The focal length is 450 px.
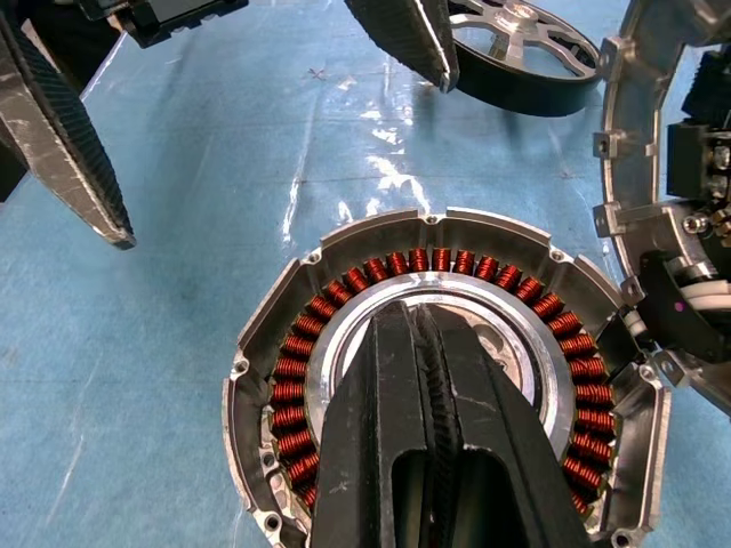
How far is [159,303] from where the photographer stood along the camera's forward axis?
6.08 inches

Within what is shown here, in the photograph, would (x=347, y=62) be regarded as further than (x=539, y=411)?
Yes

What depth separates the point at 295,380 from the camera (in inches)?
4.39

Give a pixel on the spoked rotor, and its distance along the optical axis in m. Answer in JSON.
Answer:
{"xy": [523, 55], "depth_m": 0.179}

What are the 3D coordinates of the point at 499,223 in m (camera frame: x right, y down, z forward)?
(0.038, -0.015, 0.123)

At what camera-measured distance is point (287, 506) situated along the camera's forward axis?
9.9 centimetres

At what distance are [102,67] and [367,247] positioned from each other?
0.212 metres

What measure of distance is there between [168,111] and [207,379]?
0.143 metres

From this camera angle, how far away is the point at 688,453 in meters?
0.118

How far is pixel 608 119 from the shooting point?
0.107 m

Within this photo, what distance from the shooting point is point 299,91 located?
21.6 centimetres

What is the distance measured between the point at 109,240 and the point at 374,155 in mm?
121

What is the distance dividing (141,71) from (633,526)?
27.6cm

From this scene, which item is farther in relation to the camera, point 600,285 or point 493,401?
point 600,285

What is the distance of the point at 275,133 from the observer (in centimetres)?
20.1

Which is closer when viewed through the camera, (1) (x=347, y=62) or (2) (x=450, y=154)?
(2) (x=450, y=154)

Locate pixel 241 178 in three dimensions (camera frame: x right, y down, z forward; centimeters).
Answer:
(-4.9, -4.1, 18.6)

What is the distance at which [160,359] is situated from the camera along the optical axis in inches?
5.61
